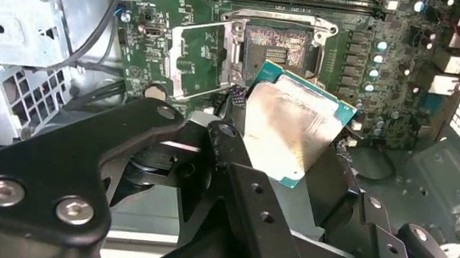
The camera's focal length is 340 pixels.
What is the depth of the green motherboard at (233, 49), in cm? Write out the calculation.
Real size ≈ 28.6 cm
Edge pixels: (121, 49), (435, 49)
Apparent size = 435 − 121 = 314 px
Depth = focal length × real size ÷ apparent size = 340 × 28.6 ÷ 314 = 31.0 cm
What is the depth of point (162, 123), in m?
0.097
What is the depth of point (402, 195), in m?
0.309
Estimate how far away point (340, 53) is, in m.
0.307
